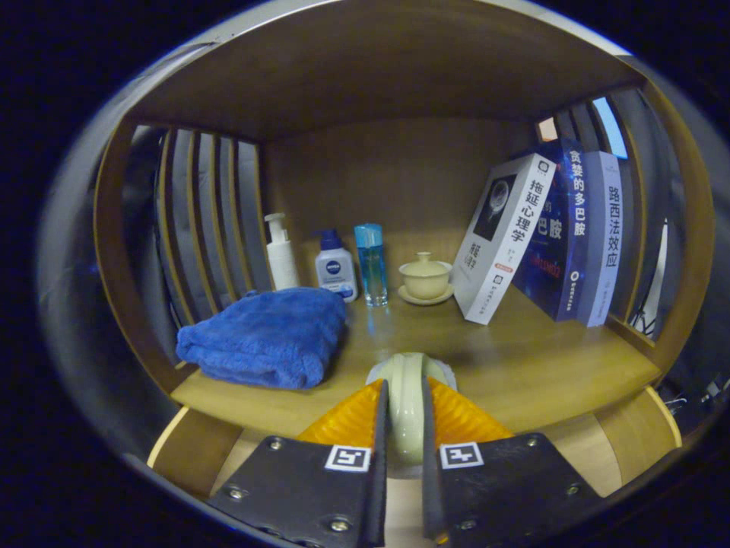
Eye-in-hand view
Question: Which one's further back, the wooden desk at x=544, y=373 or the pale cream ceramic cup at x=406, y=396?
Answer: The wooden desk.

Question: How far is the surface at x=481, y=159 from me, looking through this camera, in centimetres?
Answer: ~37.1 centimetres.

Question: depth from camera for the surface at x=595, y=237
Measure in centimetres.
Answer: ~19.0 centimetres.

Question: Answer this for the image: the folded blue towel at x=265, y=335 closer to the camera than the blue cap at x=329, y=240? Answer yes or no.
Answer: Yes.

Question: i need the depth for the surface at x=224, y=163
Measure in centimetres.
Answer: ~31.5 centimetres.

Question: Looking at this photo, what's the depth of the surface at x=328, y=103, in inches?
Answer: ~11.3 inches.

